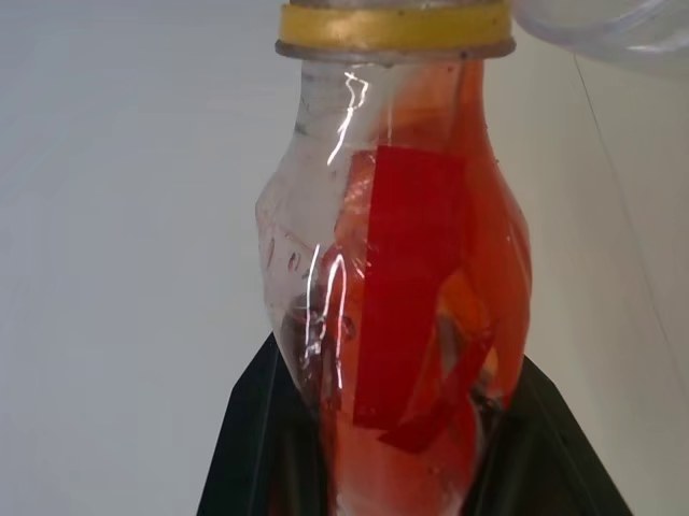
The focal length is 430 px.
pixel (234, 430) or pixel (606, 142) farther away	pixel (606, 142)
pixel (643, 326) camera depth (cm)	24.2
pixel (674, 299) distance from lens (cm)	22.6
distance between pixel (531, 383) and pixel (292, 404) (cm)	4.0
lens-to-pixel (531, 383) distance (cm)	7.1
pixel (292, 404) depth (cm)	6.4
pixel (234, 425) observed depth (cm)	6.2
